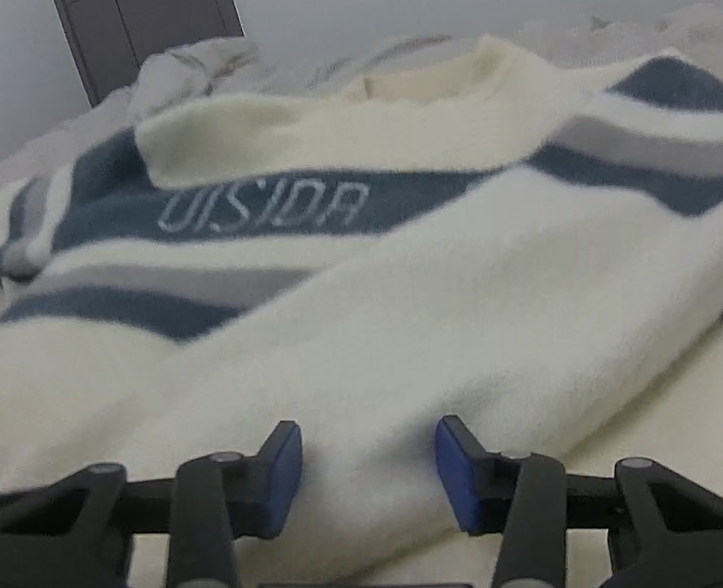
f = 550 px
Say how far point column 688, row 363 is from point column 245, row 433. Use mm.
About 144 millimetres

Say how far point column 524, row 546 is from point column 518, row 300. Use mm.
About 140 millimetres

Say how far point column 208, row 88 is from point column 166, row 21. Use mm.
About 1097 millimetres

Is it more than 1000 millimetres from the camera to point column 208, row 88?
No

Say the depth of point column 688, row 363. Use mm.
About 163 millimetres

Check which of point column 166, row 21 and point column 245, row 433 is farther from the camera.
Point column 166, row 21

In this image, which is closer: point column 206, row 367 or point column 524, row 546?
Point column 524, row 546

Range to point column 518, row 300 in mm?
About 199 millimetres

